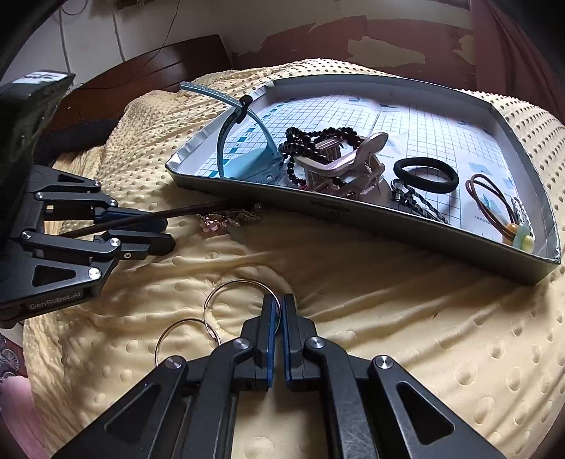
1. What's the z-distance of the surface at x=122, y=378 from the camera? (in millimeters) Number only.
91
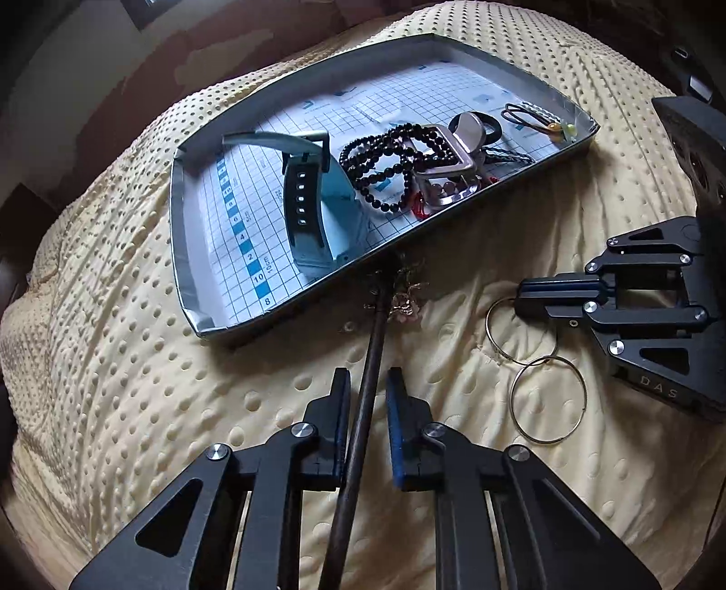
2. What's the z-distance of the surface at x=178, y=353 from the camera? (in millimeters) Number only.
164
